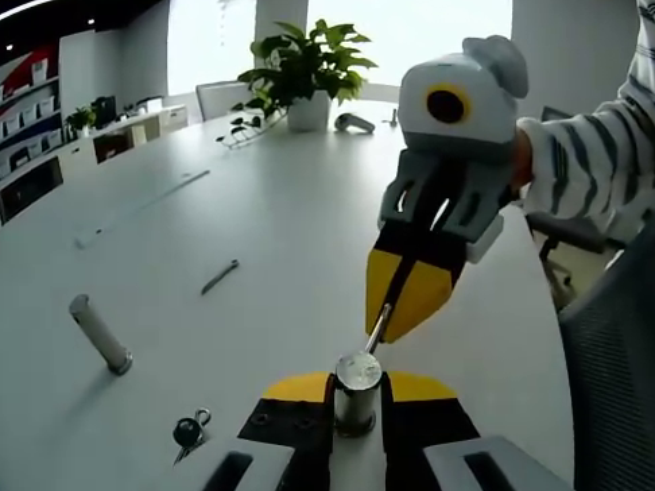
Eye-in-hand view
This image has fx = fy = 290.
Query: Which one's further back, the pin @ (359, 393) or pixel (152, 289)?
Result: Pixel (152, 289)
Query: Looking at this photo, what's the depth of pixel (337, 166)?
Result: 0.525 m
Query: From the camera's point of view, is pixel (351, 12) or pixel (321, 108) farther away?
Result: Pixel (351, 12)
